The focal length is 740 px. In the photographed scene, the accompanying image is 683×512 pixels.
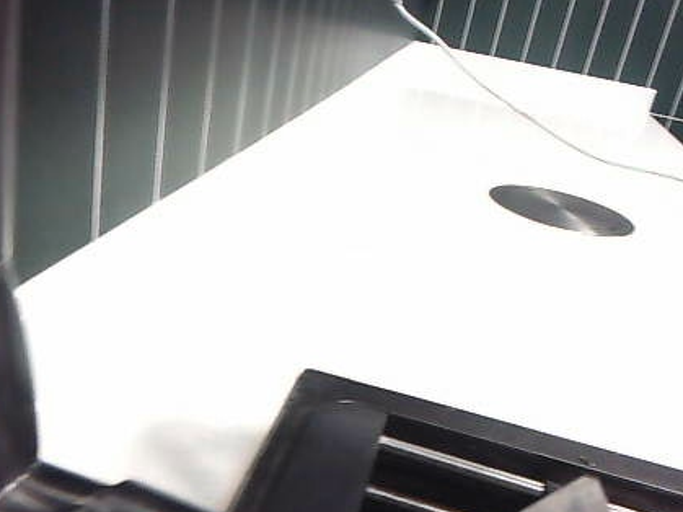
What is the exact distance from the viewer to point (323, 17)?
31.53 inches

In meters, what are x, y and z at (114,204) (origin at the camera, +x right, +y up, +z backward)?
(-0.125, 0.028, -0.410)

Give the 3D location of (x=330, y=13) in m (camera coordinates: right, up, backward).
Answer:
(-0.013, 0.266, -0.833)

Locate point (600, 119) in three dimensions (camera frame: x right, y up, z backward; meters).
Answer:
(0.546, 0.286, -1.590)

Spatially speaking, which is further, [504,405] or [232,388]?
[504,405]

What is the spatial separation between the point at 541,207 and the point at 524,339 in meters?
0.366

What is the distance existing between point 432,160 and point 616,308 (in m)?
0.428

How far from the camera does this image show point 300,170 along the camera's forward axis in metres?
0.822

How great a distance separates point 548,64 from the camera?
1861 millimetres

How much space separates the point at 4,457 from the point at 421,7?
1.694 meters

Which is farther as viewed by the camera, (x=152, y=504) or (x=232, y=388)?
(x=232, y=388)

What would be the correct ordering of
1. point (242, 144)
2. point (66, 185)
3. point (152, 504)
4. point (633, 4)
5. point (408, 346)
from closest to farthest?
point (152, 504) → point (66, 185) → point (408, 346) → point (242, 144) → point (633, 4)

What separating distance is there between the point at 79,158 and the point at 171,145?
11.6 centimetres

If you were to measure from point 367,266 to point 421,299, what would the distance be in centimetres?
6.1

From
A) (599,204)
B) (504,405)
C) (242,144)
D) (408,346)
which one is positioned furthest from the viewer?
(599,204)

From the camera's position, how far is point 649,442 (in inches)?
16.68

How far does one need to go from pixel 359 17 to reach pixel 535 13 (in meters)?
0.973

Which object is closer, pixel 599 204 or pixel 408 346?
pixel 408 346

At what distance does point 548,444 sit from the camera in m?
0.391

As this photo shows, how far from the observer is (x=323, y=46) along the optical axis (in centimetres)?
83.4

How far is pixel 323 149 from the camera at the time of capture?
0.922m

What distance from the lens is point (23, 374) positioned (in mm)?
171

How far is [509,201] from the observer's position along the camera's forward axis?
862mm
